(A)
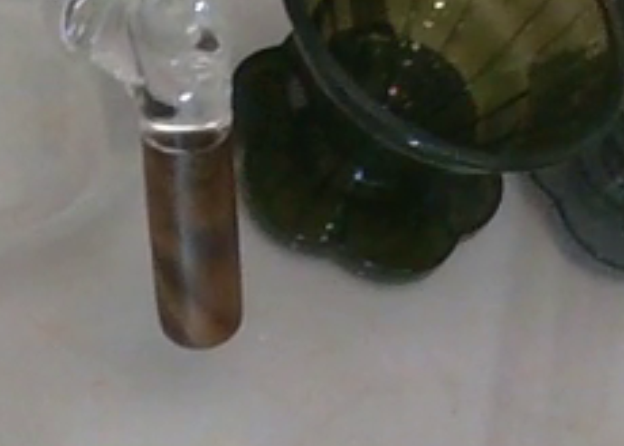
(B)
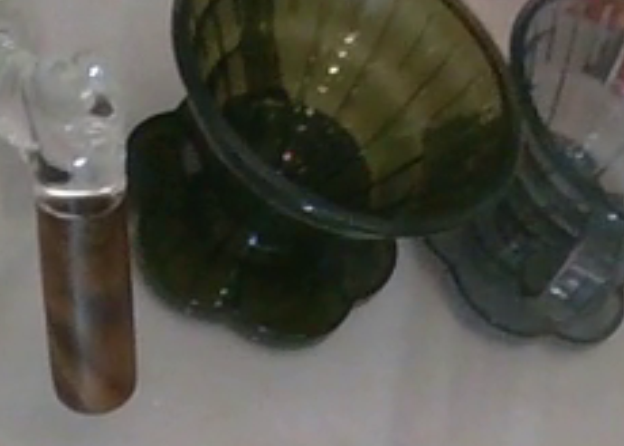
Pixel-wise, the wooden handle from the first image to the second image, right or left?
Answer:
Left.
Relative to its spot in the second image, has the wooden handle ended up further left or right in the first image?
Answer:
Right.
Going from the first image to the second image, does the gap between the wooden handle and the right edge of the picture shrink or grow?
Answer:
Grow.
